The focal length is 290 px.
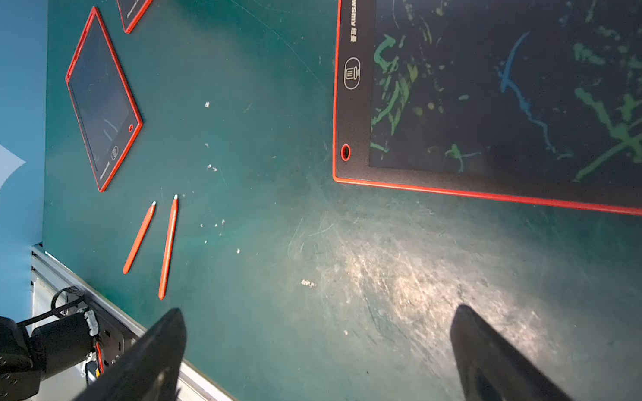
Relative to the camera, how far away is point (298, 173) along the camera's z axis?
23.4 cm

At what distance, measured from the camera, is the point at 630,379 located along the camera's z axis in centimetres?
14.9

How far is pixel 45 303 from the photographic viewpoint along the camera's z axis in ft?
1.84

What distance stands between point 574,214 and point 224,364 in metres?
0.30

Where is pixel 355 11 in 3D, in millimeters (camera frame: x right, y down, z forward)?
(24, -126, 195)

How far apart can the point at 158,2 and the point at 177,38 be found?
0.203ft

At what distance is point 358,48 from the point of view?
0.646 ft

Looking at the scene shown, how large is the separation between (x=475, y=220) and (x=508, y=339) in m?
0.06

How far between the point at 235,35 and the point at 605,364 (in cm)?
32.4

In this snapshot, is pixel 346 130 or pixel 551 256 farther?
pixel 346 130

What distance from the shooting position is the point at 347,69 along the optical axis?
203 mm

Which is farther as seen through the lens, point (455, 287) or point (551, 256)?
point (455, 287)

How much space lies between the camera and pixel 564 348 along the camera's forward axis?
6.30 inches

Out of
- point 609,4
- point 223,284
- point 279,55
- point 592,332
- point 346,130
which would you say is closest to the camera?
point 609,4

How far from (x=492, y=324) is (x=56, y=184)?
2.210ft

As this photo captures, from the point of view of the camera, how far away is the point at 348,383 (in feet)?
0.75

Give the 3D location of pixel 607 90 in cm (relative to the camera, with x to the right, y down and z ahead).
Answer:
(13.6, -4.9, 13.7)

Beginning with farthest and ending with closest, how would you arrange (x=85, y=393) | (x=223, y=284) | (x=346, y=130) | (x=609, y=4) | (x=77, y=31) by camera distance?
(x=77, y=31)
(x=223, y=284)
(x=346, y=130)
(x=609, y=4)
(x=85, y=393)

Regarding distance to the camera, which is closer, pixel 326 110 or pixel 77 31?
pixel 326 110

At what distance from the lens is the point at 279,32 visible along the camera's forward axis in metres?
0.23

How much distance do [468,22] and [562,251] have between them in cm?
12.6

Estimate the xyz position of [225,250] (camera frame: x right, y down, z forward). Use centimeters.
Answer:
(-9.4, 4.4, 28.7)

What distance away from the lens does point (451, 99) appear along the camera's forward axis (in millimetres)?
171
